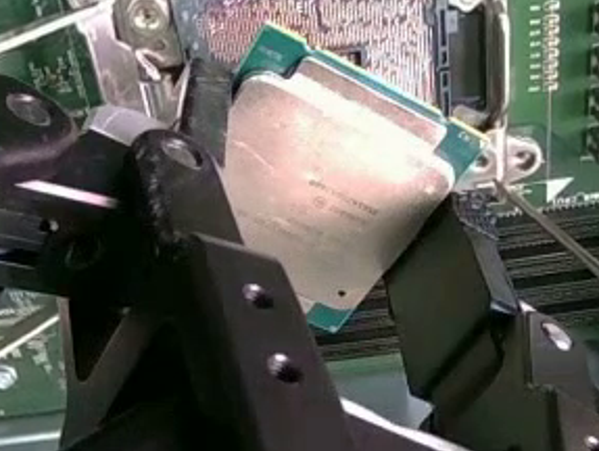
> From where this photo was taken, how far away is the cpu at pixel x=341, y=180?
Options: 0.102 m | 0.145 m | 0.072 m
0.145 m
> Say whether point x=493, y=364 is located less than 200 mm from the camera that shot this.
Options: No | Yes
Yes
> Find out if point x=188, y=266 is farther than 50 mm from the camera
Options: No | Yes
Yes
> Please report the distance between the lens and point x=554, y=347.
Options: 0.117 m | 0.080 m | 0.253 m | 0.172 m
0.117 m
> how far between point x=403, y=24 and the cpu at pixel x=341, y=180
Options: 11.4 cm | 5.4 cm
5.4 cm
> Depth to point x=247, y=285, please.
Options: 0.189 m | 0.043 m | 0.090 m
0.090 m
